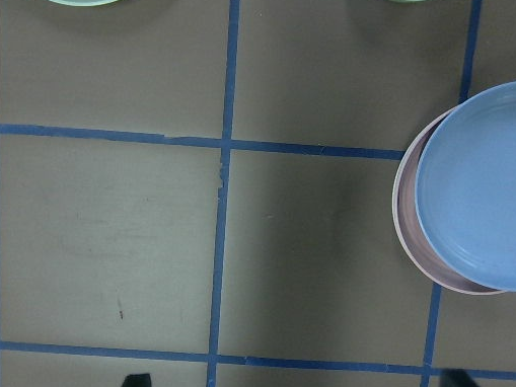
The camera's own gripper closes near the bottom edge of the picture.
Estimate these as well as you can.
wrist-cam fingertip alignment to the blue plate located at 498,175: Right by 23.7cm / up by 6.2cm.
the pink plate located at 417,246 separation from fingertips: 35.7cm.
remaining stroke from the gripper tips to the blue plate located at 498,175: 33.0cm.
